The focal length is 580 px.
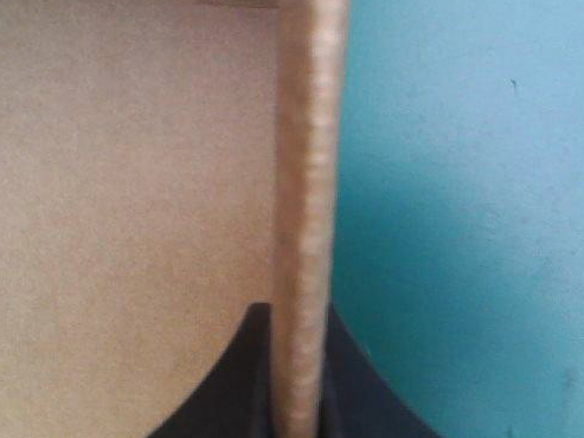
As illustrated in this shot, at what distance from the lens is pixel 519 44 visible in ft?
0.987

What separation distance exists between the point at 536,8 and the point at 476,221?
11.4 centimetres

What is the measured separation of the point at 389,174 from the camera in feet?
1.043

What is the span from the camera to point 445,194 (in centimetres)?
30.8

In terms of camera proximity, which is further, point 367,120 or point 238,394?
point 367,120

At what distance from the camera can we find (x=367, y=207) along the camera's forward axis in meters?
0.320

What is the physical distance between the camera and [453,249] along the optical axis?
0.305m

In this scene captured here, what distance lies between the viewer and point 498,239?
0.298m

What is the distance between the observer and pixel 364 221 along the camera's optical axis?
32.0 centimetres

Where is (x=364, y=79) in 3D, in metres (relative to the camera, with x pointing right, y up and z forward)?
(0.041, 0.078, 0.326)

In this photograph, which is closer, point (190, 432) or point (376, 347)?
point (190, 432)

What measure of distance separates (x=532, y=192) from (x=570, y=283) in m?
0.047

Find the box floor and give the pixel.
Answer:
(87,232)

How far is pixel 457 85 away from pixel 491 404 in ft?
0.531

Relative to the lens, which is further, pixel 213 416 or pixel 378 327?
pixel 378 327

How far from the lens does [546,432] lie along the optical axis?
28.5 cm

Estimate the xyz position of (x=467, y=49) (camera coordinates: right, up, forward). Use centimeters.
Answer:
(9.3, 9.0, 30.9)

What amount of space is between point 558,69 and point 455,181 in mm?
75
